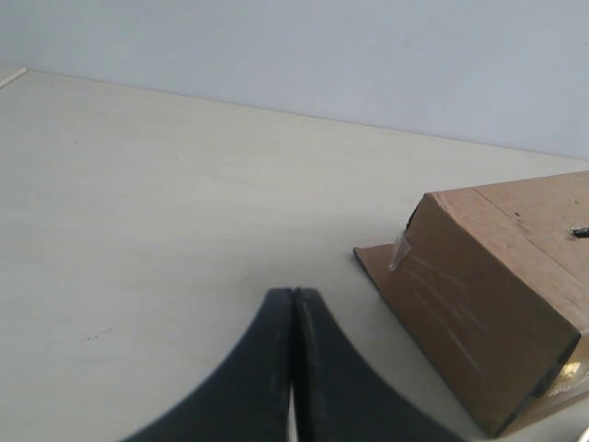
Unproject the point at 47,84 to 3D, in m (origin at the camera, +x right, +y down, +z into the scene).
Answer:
(-0.340, -0.161, 0.634)

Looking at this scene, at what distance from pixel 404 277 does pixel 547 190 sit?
0.444 feet

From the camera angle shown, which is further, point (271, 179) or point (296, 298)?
point (271, 179)

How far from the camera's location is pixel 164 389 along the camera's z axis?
0.945 feet

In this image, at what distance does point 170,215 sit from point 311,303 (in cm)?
35.2

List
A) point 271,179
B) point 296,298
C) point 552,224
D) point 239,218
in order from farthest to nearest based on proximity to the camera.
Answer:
point 271,179 > point 239,218 > point 552,224 > point 296,298

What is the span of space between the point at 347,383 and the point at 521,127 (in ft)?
2.294

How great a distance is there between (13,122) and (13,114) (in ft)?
0.067

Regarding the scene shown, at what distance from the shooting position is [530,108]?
2.154ft

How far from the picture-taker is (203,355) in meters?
0.313

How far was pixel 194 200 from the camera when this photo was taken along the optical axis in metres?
0.461

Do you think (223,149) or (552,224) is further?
(223,149)

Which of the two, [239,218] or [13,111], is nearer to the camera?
[239,218]

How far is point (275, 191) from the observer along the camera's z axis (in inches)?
19.59

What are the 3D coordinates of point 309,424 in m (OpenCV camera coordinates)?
(0.003, 0.034, 0.068)

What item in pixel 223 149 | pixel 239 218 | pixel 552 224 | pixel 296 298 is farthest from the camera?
pixel 223 149

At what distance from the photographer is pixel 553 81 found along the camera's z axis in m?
0.631

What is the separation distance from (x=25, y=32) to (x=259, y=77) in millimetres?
324

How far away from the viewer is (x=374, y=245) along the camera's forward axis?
0.445 meters

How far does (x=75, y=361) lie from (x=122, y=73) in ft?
1.552

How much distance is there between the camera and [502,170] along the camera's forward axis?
2.066ft

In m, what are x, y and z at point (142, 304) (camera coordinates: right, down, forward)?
(-0.113, 0.078, 0.341)

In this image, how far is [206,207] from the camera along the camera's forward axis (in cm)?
45.4
